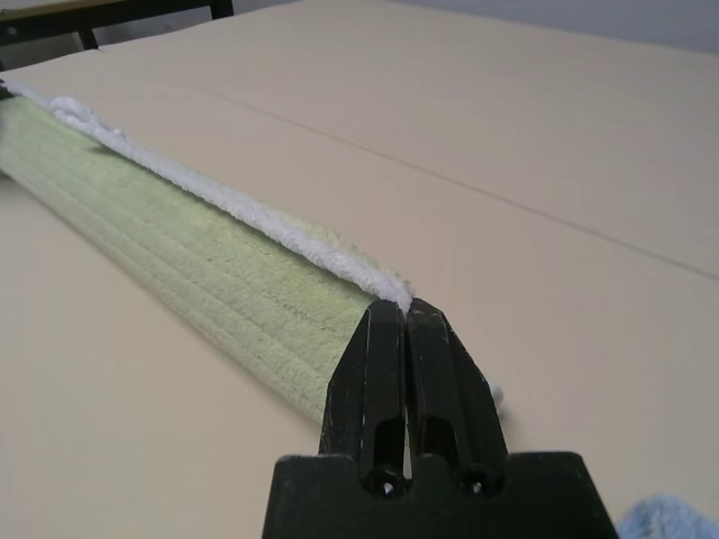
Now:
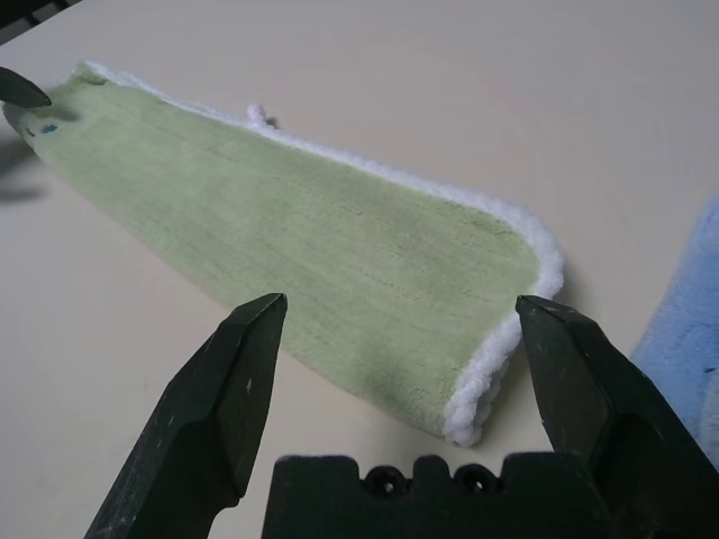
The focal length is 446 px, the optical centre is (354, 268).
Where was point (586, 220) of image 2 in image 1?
hidden
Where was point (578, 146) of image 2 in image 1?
hidden
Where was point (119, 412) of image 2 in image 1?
out of view
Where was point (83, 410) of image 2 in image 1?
out of view
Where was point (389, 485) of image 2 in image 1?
on the gripper
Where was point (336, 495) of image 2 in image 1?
on the gripper
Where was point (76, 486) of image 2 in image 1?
out of view
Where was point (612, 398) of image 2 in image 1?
on the gripper
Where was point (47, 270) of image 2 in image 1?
out of view
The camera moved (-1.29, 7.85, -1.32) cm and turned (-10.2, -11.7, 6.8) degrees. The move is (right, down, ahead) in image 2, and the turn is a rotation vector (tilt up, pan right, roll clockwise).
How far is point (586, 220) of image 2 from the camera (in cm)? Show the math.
Same point in image 1: hidden, so can't triangulate
Estimated depth: about 18.1 cm
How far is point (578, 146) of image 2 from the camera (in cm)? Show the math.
Same point in image 1: hidden, so can't triangulate
Estimated depth: about 21.0 cm
